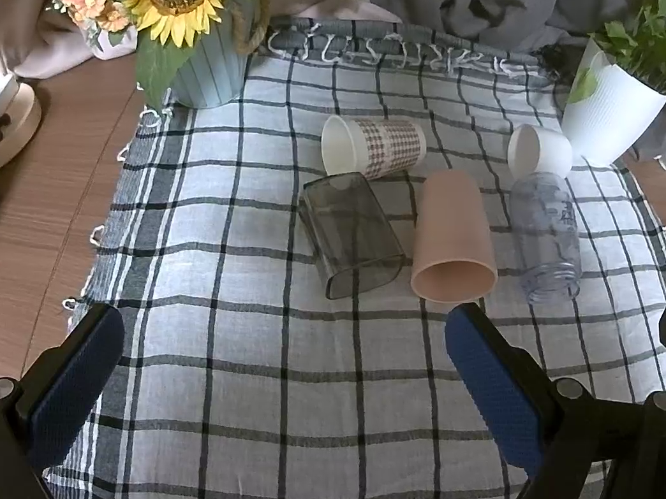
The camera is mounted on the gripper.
1. If your eyes travel up the frame, which of the patterned paper cup at 372,146 or the pink cup at 453,243 is the final one they meet?
The patterned paper cup.
2. From the middle of the image, which direction, left or right, should a sideways sweep go so that it reaches the border having never met the sunflower pot at 205,62?
Right.
3. In an upside-down mirrored copy of this picture, flipped only top to bottom, which half holds the pink cup at 453,243: left or right?
Right.
4. To slide the small white cup at 540,149 horizontally in the image until it touches the patterned paper cup at 372,146, which way does the small white cup at 540,149 move, right or left?
Left.
